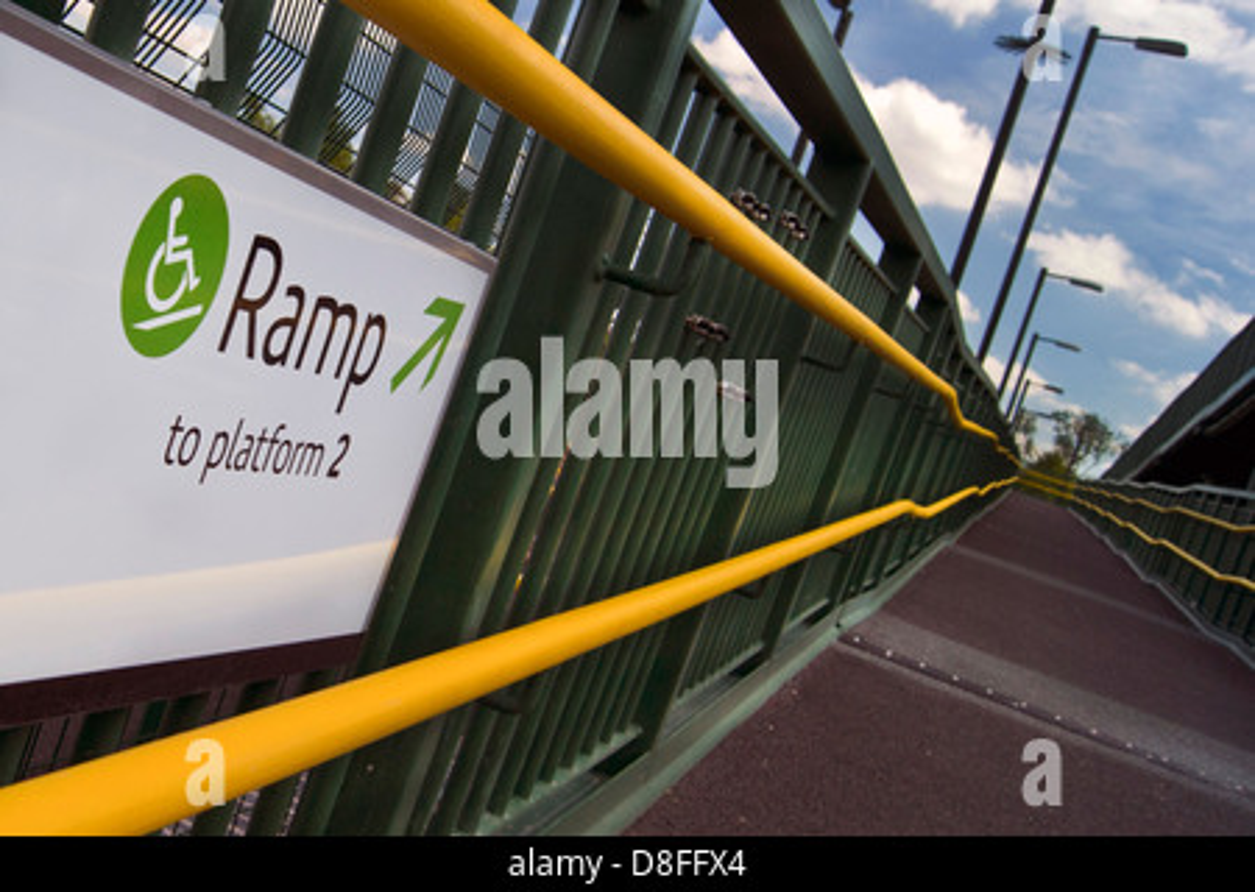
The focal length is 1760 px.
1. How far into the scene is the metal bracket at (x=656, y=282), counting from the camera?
~7.3 feet
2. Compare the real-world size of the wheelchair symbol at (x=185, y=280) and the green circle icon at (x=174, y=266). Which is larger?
The green circle icon
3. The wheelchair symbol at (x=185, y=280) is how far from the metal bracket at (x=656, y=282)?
~2.4 feet
